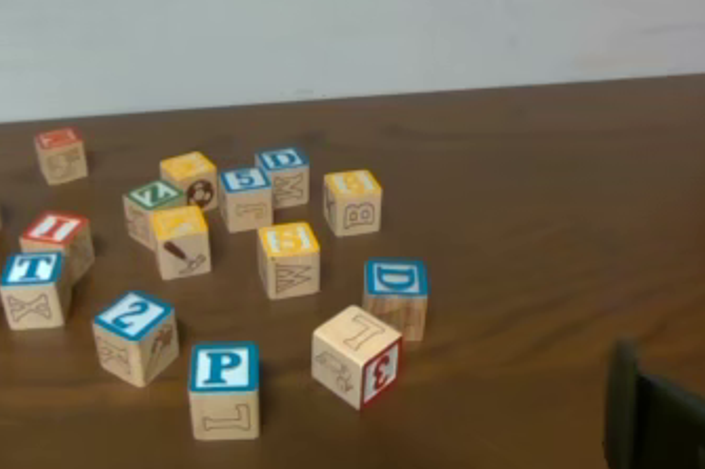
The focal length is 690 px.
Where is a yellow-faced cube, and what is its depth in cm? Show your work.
Pixel: (289, 242)
Edge pixels: (289, 223), (289, 295)
Size in the image = 295 - 223 = 72 px
Real size ~ 4.0 cm
Depth = focal length * real size / size in the image = 690 * 4.0 / 72 = 38.3 cm
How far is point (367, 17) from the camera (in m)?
0.60
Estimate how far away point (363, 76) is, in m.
0.62
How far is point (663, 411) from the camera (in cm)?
8.3
